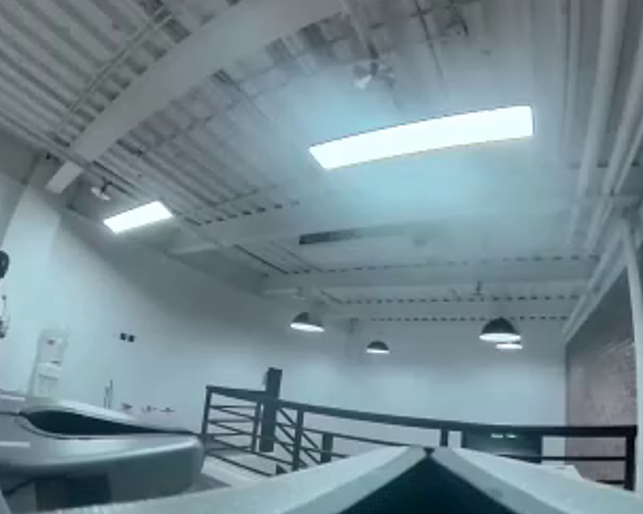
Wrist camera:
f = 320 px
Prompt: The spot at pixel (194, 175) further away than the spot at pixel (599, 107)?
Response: yes

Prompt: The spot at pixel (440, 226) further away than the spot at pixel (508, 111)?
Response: yes

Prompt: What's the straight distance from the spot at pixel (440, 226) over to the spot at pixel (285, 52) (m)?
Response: It comes to 2.10 m.

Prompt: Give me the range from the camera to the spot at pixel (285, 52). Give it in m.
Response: I'd estimate 1.89 m.

